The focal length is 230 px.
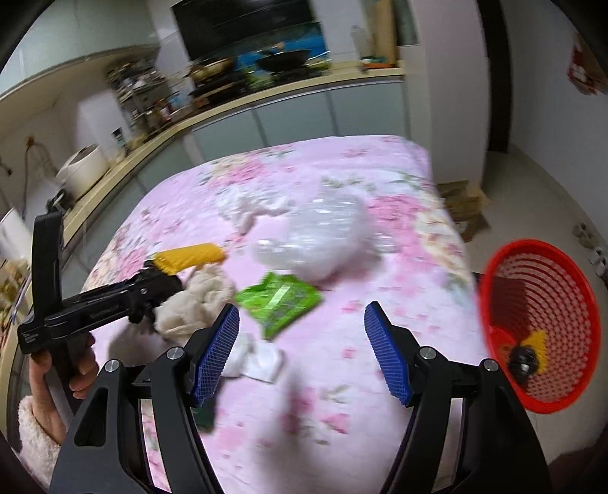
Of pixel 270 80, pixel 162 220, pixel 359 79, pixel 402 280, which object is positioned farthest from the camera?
pixel 270 80

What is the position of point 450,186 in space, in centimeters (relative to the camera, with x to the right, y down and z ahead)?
(70.4, -30.1, 91.7)

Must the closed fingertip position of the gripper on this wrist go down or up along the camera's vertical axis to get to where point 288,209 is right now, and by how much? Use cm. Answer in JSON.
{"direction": "up", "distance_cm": 9.0}

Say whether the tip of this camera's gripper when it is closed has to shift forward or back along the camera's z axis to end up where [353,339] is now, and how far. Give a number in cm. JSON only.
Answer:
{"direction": "forward", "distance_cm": 3.8}

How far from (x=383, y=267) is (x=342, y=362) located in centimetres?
9.5

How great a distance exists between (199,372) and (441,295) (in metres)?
0.180

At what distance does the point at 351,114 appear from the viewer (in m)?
0.978

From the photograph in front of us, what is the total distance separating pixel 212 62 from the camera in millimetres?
921

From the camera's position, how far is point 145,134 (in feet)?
3.469

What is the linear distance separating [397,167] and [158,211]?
1.541ft

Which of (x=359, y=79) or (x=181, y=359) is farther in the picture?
(x=359, y=79)

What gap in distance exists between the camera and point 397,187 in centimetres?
28.4

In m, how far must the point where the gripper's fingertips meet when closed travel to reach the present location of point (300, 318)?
0.069

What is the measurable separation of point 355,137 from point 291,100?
27.83 inches

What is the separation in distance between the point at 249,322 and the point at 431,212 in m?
0.228

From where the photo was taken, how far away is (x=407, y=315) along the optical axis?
0.548 ft

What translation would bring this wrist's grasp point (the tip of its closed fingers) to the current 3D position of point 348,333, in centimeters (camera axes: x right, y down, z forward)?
(3.6, 3.0, 4.4)

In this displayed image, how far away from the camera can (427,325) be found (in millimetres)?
154

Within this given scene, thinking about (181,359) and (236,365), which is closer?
(181,359)

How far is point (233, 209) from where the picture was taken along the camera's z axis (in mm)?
289

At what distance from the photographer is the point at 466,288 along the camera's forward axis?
168 mm

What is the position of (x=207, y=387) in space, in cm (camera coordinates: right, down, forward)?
(-3.5, 5.1, 7.0)

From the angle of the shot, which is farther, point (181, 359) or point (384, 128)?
point (384, 128)

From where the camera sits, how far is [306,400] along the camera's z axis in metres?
0.143

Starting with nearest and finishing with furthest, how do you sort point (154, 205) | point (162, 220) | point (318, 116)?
point (162, 220) < point (154, 205) < point (318, 116)

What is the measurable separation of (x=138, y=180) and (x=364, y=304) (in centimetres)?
96.9

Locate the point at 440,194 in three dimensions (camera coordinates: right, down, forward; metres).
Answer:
(0.651, -0.260, 0.942)
